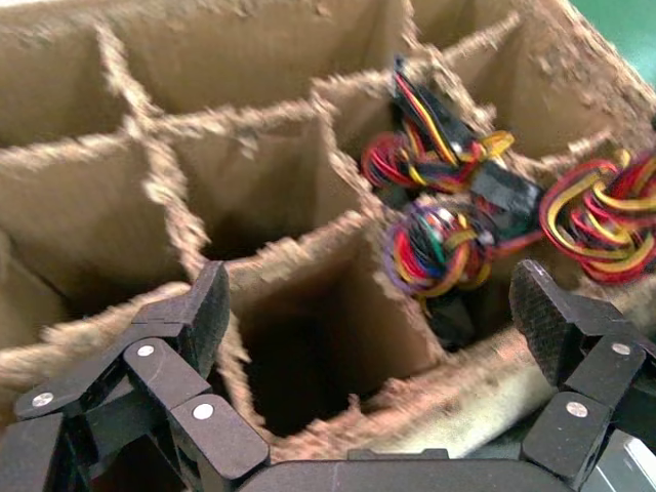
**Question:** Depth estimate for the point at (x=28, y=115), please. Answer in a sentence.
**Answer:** The range from the camera to the point at (x=28, y=115) is 9.7 in.

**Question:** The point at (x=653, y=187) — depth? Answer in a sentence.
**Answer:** The z-distance from the camera to the point at (x=653, y=187) is 7.7 in.

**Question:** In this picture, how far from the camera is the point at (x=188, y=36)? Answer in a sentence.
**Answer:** The camera sees the point at (x=188, y=36) at a depth of 9.7 in.

